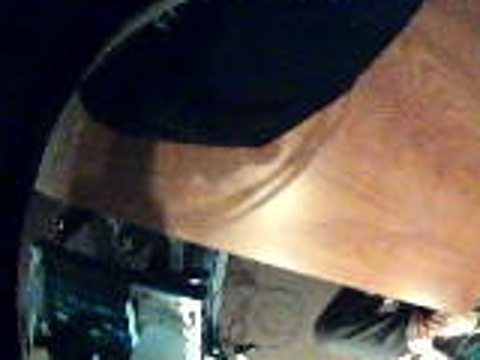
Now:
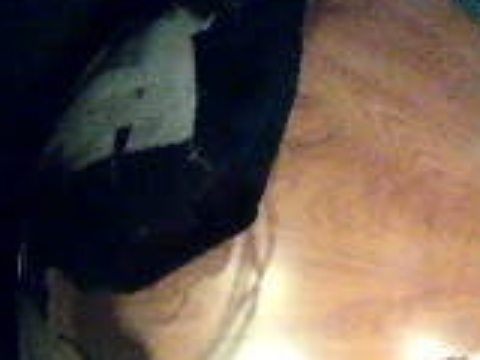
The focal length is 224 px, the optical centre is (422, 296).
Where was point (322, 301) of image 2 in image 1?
[321, 211]
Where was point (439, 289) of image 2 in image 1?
[432, 238]
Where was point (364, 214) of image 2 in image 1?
[380, 146]
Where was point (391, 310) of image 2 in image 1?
[380, 240]
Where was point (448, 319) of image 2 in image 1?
[432, 268]
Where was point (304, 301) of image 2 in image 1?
[305, 206]
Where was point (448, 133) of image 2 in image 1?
out of view
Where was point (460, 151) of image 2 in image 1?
out of view
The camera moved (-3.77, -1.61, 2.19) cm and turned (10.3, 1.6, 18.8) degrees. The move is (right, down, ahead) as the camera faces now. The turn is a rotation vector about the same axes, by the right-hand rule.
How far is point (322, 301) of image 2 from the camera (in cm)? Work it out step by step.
Same point in image 1: (321, 211)
Lens distortion: too large to triangulate
Depth by eye ~ 21.5 cm
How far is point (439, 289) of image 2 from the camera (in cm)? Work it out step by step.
Same point in image 1: (432, 238)
Lens distortion: small
With the camera's turn undone = (432, 238) rotated by (-10.3, -1.6, -18.8) degrees = (413, 280)
Shift in x = 413 - 439 = -26 px
Pixels from centre = 413 - 422 = -9 px
Depth = (focal length * move right - pixels from centre * move ahead) / shift = (224 * (-3.77) - (-9) * 2.19) / (-26) = (-844.48 - (-19.71)) / (-26) = -824.77 / (-26) = 31.7 cm
